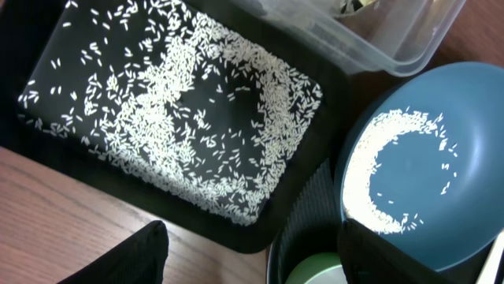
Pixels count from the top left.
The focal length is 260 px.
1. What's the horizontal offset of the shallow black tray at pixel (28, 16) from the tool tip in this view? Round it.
18 cm left, approximately.
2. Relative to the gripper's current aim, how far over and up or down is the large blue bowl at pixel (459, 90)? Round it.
Roughly 19 cm right and 1 cm up.
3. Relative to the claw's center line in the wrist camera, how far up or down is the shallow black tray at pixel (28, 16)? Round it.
It's 7 cm up.
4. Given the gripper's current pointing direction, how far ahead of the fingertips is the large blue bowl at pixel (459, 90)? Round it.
About 17 cm along the axis.
